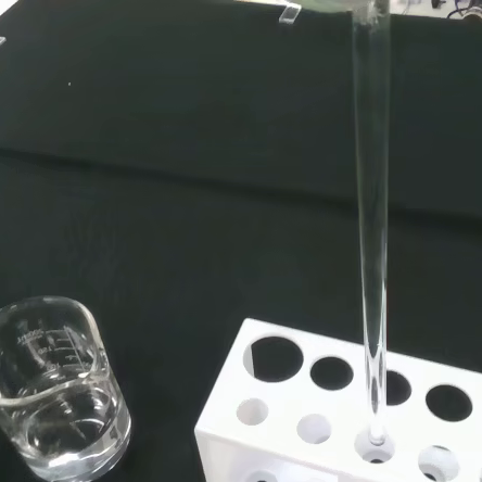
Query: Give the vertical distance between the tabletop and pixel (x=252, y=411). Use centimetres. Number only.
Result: 8.1
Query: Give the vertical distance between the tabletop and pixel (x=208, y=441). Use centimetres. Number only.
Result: 8.1
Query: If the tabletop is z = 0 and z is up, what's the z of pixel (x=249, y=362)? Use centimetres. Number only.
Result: 8.2
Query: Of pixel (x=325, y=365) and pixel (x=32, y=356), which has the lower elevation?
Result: pixel (x=32, y=356)
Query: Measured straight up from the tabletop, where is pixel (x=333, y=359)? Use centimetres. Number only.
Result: 8.0
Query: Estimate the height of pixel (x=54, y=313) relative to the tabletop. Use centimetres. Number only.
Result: 8.9
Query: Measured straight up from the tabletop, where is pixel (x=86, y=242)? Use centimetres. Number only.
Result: 0.0
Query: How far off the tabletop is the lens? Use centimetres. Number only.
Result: 36.7
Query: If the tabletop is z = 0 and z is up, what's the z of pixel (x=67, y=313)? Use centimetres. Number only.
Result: 8.9
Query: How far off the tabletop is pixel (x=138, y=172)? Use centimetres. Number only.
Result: 0.0
